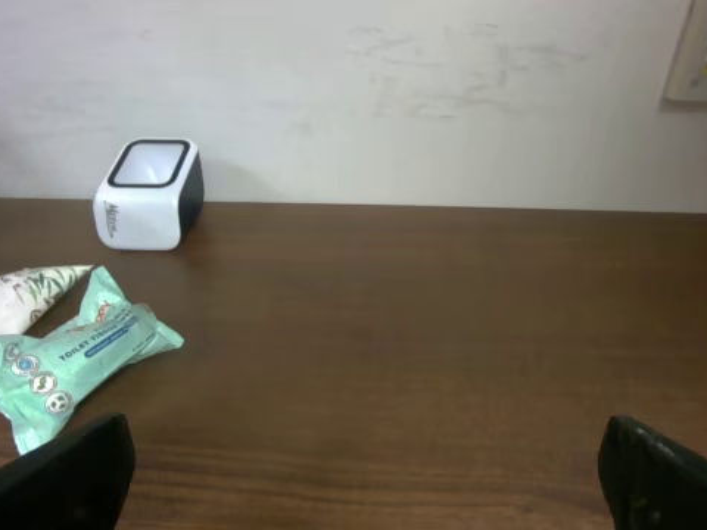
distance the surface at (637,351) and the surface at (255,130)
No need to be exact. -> Roughly 47 cm.
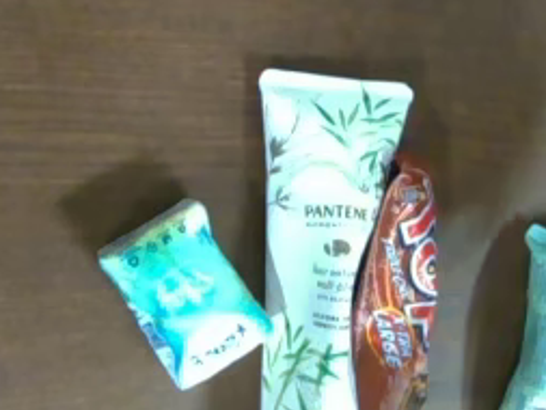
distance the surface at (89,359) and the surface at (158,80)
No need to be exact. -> Roughly 14 cm.
